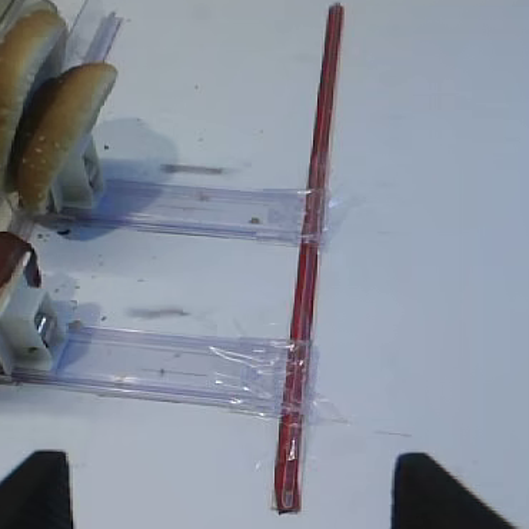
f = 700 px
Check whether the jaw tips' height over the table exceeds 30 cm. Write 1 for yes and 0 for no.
0.
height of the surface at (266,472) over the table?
It's 0.0 cm up.
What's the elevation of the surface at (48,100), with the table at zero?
It's 8.2 cm up.
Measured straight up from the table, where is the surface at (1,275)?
Its height is 5.5 cm.
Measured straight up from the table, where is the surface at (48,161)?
Its height is 6.5 cm.
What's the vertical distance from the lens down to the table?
It's 28.8 cm up.
